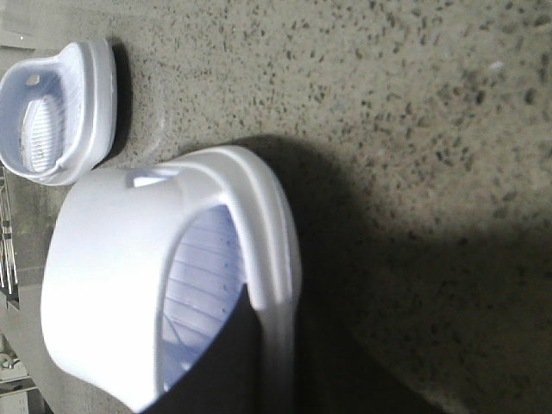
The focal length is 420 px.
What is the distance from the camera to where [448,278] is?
105mm

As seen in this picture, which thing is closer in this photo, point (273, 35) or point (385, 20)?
point (385, 20)

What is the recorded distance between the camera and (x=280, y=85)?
15.2 centimetres

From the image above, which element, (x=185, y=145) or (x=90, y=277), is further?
(x=185, y=145)

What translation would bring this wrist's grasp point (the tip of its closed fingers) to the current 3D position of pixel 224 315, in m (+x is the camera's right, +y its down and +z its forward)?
(-0.021, 0.012, 0.042)

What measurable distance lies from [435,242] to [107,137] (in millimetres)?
229

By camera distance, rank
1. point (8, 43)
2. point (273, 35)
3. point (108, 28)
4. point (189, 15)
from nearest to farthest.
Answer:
1. point (273, 35)
2. point (189, 15)
3. point (108, 28)
4. point (8, 43)

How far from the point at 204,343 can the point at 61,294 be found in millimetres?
55

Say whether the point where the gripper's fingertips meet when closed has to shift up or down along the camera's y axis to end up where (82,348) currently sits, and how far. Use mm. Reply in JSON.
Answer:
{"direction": "down", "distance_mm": 20}

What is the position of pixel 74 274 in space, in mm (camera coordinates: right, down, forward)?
(-73, 27, 152)

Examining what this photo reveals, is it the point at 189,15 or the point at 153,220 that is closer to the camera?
the point at 153,220

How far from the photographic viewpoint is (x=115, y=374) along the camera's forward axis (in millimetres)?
136

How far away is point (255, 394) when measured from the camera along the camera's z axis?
0.222ft

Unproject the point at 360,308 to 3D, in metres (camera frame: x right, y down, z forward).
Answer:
(0.024, 0.033, 0.128)

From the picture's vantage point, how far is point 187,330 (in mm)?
166

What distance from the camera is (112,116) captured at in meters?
0.267

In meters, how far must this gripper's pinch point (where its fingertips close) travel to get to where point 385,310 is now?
0.030

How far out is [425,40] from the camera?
106mm

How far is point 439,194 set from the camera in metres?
0.106

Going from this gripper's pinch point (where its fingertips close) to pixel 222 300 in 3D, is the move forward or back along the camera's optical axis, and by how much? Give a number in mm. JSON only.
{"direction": "forward", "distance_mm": 44}

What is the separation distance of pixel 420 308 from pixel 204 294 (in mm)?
86

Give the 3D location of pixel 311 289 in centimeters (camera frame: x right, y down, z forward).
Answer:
(1.1, 3.1, 14.5)

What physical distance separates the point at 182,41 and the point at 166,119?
0.042 metres

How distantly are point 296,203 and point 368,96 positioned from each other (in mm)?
46

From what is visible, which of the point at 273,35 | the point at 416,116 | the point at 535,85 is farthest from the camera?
the point at 273,35

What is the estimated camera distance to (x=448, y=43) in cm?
10.2
